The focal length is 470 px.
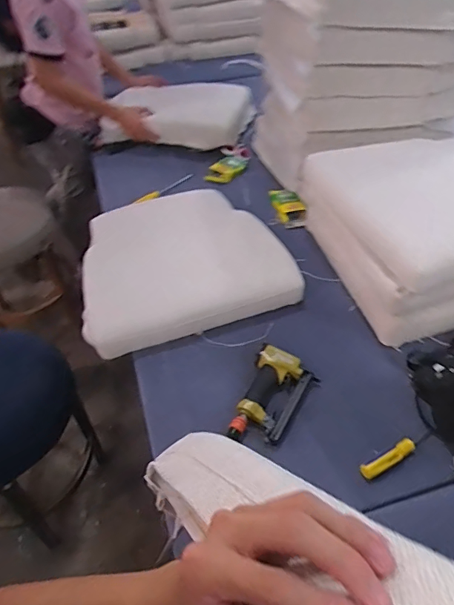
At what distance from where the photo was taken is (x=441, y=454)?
0.887 m

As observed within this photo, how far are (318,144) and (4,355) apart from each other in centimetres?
111.2

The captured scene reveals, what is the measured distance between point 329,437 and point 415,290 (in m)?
0.346

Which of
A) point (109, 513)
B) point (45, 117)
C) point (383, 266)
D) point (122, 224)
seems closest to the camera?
point (383, 266)

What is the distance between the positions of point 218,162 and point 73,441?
119.7cm

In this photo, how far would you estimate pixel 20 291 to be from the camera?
8.421ft

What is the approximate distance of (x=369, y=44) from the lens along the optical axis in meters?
1.235

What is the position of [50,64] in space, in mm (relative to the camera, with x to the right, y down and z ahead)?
(-569, -765, 1499)

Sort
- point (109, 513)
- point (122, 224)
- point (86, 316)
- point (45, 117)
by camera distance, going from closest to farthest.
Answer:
point (86, 316) → point (122, 224) → point (109, 513) → point (45, 117)

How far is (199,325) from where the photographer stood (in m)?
1.114

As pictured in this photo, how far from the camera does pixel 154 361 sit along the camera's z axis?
1063 mm

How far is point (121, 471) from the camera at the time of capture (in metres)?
1.730

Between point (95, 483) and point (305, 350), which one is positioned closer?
point (305, 350)

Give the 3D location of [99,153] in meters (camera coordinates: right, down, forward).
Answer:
(-0.522, -0.610, 1.901)

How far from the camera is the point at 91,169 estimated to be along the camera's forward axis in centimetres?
198.9

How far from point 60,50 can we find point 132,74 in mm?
1153

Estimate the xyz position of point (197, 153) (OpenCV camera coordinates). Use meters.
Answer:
(-0.113, -0.572, 1.792)

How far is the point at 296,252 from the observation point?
1.285 meters

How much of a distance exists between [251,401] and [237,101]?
1.408 m

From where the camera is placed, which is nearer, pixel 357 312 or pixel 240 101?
pixel 357 312

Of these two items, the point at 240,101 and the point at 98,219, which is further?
the point at 240,101

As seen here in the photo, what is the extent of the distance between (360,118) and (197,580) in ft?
4.509

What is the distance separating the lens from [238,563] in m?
0.227
